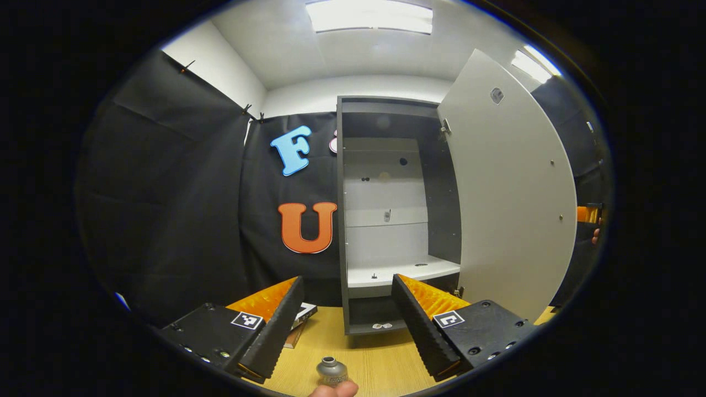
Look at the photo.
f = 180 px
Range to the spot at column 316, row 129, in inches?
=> ~41.3 in
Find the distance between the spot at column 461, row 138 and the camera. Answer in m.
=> ~0.412 m
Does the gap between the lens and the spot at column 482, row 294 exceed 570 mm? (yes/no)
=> no
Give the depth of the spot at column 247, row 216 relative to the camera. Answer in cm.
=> ~84.2 cm
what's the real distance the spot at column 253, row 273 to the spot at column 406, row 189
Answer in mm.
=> ~942 mm
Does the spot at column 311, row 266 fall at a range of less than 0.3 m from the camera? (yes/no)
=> no
